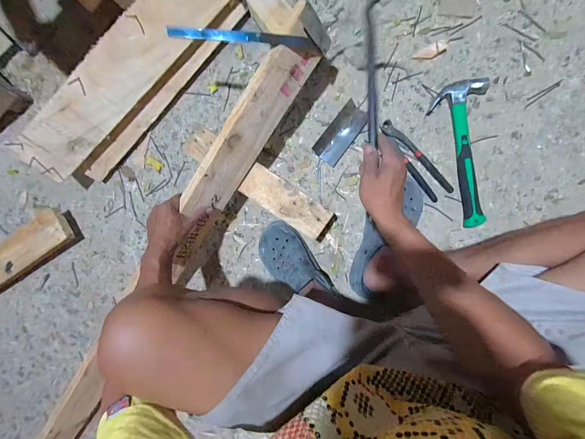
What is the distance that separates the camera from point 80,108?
2.156 ft

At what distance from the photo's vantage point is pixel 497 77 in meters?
0.614

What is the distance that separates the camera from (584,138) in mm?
586

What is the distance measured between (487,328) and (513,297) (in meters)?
0.132

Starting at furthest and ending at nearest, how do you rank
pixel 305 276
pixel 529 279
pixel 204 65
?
pixel 204 65 > pixel 305 276 > pixel 529 279

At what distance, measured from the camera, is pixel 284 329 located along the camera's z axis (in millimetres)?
375

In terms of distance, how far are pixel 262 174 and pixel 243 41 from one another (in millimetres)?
385

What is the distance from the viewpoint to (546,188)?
60.5 cm

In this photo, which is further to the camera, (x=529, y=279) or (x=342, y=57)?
(x=342, y=57)

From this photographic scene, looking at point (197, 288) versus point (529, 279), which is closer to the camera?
point (529, 279)

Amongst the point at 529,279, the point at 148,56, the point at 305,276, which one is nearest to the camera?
the point at 529,279

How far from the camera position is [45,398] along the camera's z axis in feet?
2.712

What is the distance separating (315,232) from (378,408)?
348 millimetres

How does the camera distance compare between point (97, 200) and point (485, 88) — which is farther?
point (97, 200)

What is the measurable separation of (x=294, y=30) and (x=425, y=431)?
0.601m

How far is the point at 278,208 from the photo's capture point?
0.619 meters

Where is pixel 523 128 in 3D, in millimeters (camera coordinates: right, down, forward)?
(517, -205, 607)

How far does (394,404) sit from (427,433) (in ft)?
0.365

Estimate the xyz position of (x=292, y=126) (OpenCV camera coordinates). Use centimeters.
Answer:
(0.1, -24.0, 69.6)

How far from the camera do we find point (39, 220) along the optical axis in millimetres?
750

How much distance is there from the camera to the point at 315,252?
0.687 m

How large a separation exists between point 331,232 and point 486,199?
0.360 m

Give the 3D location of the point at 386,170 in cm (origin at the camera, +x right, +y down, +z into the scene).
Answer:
(14.4, -7.4, 41.4)
